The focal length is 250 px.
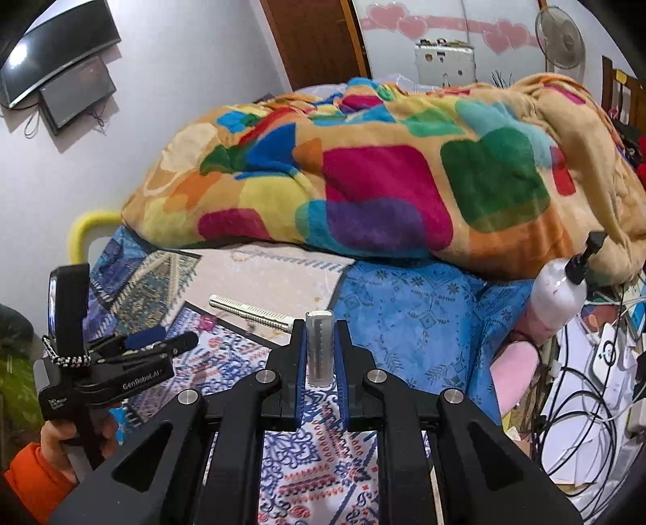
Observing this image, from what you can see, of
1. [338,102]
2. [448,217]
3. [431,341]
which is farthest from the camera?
[338,102]

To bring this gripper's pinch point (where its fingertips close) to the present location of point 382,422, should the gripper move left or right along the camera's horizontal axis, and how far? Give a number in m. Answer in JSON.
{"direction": "right", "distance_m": 0.018}

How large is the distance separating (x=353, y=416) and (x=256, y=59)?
105.32 inches

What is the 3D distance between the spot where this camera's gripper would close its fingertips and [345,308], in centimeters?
11.1

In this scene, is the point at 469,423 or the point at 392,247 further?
the point at 392,247

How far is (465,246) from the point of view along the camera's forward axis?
0.773 feet

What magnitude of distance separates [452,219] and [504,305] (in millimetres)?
112

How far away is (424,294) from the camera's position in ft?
0.727

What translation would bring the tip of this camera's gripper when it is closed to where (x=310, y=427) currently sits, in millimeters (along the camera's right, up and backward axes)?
(-5, -96, -46)

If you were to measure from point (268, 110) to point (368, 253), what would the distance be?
0.720m

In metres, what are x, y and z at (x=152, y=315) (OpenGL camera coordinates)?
(-0.244, -0.072, -0.310)

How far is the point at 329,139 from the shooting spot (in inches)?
12.59

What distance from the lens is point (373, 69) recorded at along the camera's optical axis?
4.408ft

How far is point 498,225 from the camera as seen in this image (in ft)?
0.736

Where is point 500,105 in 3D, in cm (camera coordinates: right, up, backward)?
(29.3, 25.7, -24.9)

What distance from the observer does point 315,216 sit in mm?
315

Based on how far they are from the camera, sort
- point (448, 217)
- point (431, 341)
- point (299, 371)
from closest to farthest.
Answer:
point (299, 371) → point (431, 341) → point (448, 217)

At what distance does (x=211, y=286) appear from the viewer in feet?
1.007

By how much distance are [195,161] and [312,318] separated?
551 mm

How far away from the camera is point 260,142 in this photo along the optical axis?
16.70 inches

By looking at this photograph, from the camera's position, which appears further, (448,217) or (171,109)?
(171,109)

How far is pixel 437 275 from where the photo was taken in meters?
0.243

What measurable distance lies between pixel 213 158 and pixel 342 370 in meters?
0.549

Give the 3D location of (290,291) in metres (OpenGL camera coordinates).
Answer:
(-0.026, -0.026, -0.266)

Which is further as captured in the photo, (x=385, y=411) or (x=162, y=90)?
(x=162, y=90)

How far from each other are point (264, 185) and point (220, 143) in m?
0.293

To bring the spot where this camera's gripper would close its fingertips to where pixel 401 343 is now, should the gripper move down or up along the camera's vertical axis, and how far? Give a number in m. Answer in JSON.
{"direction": "down", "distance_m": 0.029}
